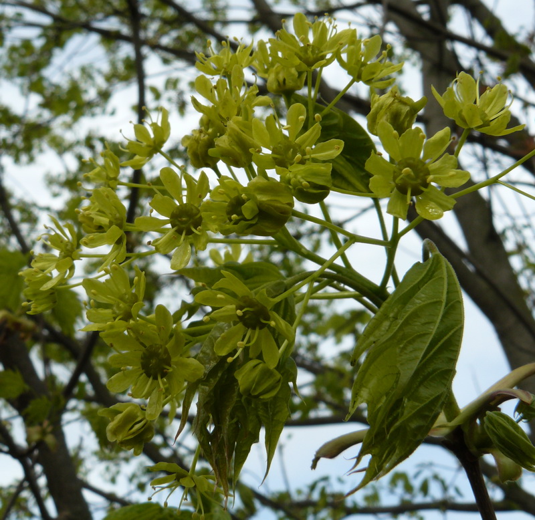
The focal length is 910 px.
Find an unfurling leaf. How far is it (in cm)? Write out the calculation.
Location: (408, 364)
Edge pixels: (362, 486), (438, 254)
Apparent size = sqrt((438 - 362)^2 + (486 - 254)^2) = 244 px
Physical size ≈ 2.6 cm
Distance from the camera = focal length * physical size / apparent size = 910 * 2.6 / 244 = 9.7 cm
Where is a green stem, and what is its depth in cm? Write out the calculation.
Location: (338, 269)
Edge pixels: (276, 234), (384, 299)
Apparent size = sqrt((384 - 276)^2 + (299 - 234)^2) = 126 px
Physical size ≈ 1.5 cm
Distance from the camera = focal length * physical size / apparent size = 910 * 1.5 / 126 = 10.8 cm
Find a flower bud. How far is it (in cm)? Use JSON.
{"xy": [394, 111], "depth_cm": 11.0}
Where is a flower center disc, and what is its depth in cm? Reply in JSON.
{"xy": [411, 176], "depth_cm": 10.2}
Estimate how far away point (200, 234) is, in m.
0.105
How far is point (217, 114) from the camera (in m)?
0.112
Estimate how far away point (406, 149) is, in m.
0.101
